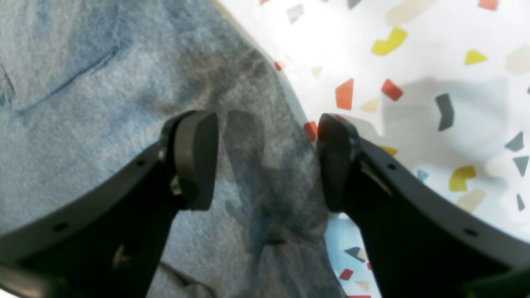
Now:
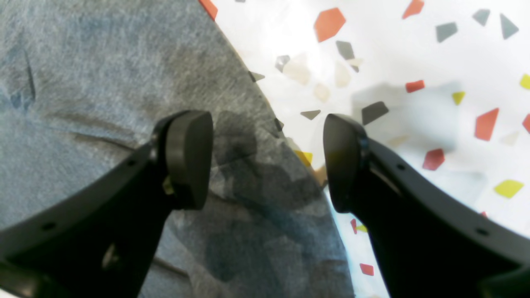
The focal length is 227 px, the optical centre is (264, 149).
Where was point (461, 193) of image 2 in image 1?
hidden
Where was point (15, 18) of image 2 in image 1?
out of view
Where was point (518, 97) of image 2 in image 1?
[368, 59]
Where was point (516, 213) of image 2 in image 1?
hidden
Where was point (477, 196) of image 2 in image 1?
hidden
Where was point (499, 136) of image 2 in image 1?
[360, 100]
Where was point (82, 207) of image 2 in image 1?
on the gripper
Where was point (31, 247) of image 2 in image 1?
on the gripper
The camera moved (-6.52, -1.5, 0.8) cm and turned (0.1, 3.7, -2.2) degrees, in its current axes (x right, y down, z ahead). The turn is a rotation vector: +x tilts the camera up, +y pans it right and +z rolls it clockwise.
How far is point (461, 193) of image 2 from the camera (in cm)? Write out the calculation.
Same point in image 1: hidden, so can't triangulate
Depth by eye ≈ 10.9 cm
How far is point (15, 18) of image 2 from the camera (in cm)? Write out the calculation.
Same point in image 1: out of view, so can't triangulate
Depth by eye ≈ 14.0 cm
